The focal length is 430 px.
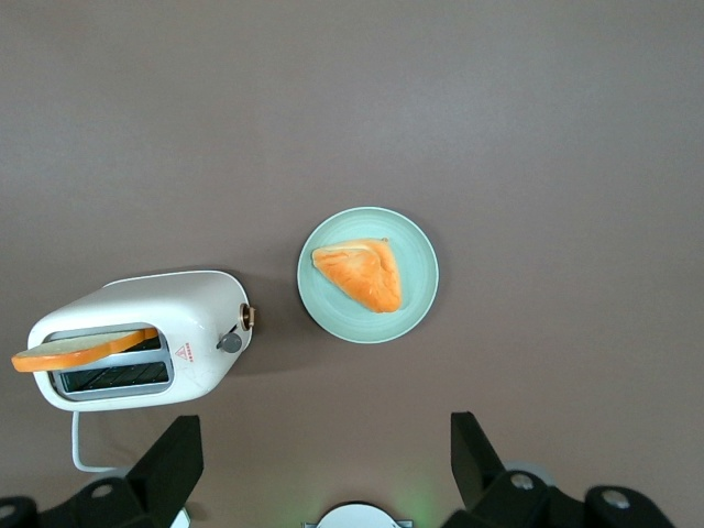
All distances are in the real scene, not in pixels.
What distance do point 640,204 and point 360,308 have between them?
429 mm

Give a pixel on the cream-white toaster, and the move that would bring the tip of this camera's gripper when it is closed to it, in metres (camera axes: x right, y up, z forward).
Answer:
(166,314), offset (-0.205, -0.002, 0.321)

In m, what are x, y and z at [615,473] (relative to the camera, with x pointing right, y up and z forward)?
(0.424, -0.342, 0.688)

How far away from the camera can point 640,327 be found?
25.04 inches

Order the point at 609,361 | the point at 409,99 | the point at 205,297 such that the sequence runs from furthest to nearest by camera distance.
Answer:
the point at 609,361
the point at 409,99
the point at 205,297

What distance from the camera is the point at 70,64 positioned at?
575mm

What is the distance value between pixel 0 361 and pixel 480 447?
82.2cm

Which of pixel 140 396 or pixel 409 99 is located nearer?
pixel 140 396

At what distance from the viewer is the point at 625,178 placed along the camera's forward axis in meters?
0.591

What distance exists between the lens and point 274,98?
0.578m

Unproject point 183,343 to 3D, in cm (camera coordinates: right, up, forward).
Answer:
(-19.8, -9.0, 48.1)

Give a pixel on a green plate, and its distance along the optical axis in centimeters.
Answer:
(331, 314), 63.1 centimeters

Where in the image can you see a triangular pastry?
(363, 276)

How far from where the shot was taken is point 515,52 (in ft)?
1.838

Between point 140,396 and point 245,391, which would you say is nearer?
point 140,396

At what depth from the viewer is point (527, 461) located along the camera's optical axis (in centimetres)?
68.6

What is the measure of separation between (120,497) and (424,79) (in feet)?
1.910

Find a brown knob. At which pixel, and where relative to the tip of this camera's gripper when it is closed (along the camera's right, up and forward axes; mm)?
(248, 317), offset (-144, -21, 445)

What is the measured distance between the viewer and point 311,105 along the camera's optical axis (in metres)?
0.579

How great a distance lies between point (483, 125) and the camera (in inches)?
22.85

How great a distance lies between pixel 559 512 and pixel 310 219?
545 mm
